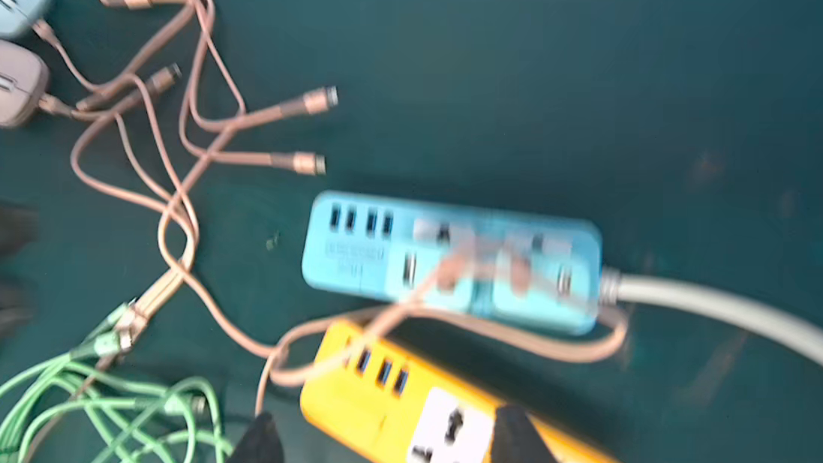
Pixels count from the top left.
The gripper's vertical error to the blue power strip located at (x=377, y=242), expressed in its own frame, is 8 cm down.
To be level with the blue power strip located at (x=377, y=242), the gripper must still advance 18 cm.
